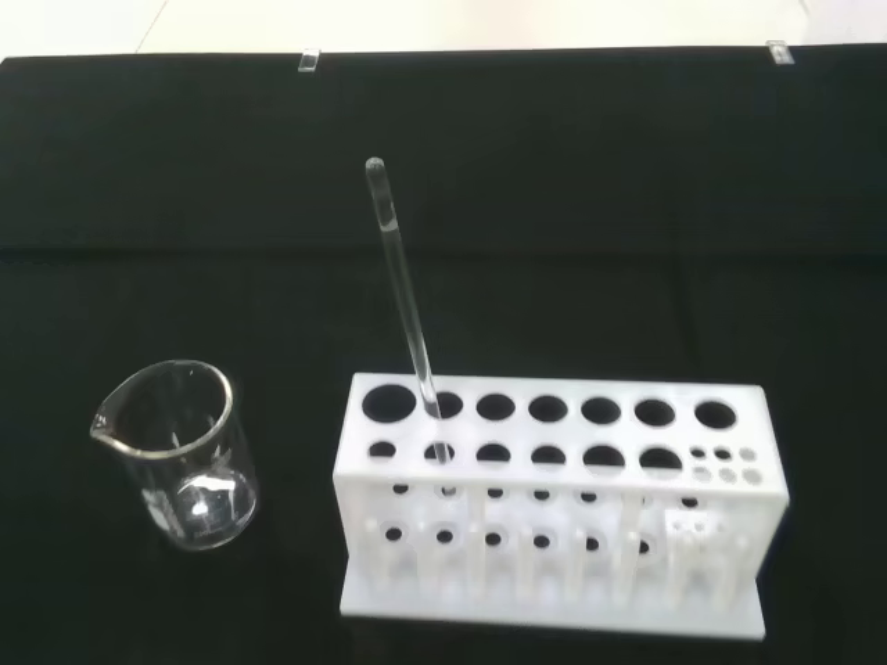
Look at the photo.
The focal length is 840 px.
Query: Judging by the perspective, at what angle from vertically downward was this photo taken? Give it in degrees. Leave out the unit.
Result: 44
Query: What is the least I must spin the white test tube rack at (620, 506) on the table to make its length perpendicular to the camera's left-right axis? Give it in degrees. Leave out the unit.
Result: 84
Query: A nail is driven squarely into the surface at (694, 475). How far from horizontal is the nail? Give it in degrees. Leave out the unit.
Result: 86
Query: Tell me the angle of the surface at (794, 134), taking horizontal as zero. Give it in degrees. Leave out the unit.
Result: 0
